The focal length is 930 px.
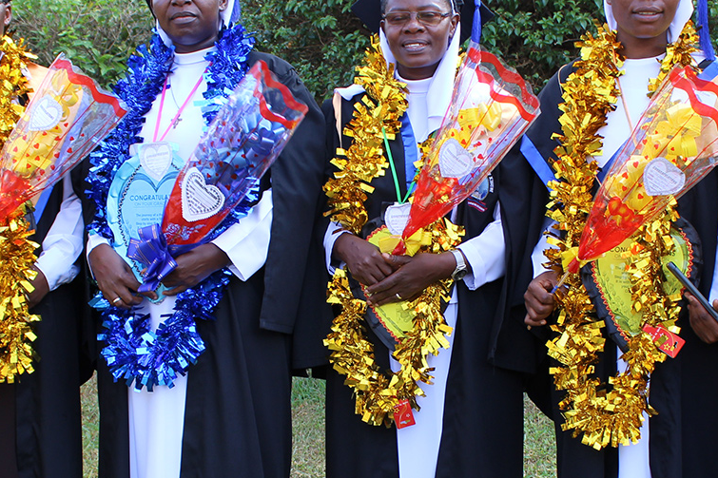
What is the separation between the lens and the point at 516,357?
3.37 meters

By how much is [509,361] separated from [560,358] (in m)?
0.29

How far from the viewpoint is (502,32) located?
6.60 metres

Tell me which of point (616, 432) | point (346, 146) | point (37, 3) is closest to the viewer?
point (616, 432)

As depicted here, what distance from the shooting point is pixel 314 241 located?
3.63 m

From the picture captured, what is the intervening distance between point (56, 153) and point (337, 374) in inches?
49.8

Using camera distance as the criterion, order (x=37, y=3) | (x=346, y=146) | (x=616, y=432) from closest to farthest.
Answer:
(x=616, y=432)
(x=346, y=146)
(x=37, y=3)

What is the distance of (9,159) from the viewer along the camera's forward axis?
3328mm

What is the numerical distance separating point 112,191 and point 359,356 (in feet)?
3.53

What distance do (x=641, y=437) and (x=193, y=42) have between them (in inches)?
86.2

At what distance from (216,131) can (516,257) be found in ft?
3.79

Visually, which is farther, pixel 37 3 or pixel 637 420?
pixel 37 3

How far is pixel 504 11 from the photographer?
6.64 m

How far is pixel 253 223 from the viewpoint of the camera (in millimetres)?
3388

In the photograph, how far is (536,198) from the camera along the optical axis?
3422mm

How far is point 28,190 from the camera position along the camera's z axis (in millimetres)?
3366

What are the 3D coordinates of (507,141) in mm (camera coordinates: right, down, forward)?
(501, -331, 3126)

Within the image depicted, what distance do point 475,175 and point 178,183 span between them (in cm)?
101

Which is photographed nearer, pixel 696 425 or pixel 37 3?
pixel 696 425

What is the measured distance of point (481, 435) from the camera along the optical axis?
3.35m

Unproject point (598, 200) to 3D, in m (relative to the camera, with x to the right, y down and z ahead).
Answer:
(0.77, -0.12, 2.96)

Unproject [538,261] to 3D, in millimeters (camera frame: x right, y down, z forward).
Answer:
(651, 83, 3339)
